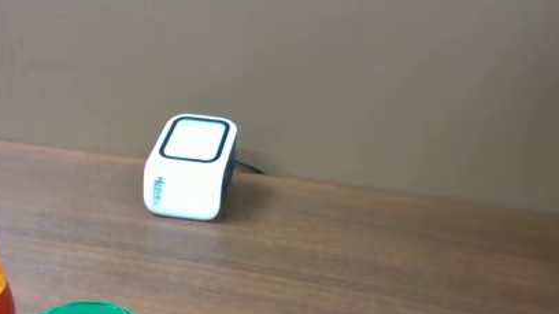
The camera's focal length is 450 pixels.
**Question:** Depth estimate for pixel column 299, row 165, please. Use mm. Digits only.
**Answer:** 634

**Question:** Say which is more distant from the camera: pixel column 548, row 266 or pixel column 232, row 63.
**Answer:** pixel column 232, row 63

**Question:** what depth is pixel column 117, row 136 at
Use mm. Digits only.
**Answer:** 662

